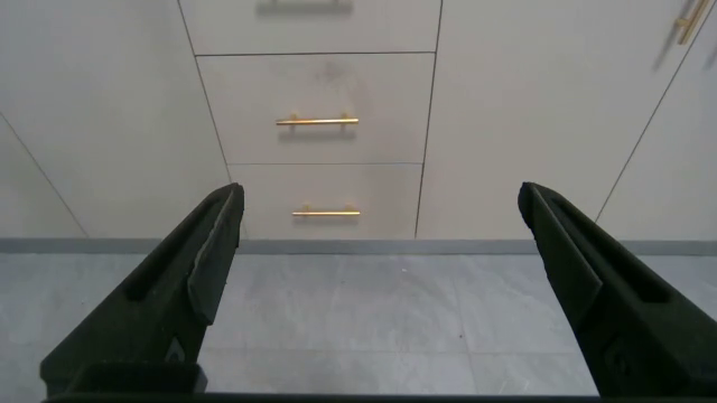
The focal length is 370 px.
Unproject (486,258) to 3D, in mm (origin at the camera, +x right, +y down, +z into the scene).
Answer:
(342, 152, 960)

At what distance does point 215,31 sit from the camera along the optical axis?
611mm

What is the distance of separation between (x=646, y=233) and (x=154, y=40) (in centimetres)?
122.8

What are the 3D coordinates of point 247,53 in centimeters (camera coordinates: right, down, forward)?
(-19.1, -25.7, 64.0)

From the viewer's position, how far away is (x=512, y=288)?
895 mm

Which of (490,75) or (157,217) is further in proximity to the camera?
(157,217)

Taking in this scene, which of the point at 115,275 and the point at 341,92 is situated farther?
the point at 115,275

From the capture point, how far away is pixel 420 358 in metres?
0.793

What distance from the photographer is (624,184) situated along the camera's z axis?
0.851 m

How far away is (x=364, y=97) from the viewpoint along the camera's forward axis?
2.310 feet

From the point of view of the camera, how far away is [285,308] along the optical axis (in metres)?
0.881

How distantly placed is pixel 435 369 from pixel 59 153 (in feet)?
3.070

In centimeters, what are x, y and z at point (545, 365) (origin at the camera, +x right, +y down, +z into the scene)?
(39.8, 35.0, 76.7)

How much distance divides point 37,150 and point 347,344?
797mm

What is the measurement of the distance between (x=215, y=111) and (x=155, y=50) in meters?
0.139

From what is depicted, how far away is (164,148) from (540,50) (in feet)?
2.492

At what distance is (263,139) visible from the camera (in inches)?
29.90

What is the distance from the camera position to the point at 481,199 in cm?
88.6

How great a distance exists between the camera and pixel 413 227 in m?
0.948

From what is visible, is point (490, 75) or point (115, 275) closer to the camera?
point (490, 75)

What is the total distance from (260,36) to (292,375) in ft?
2.197
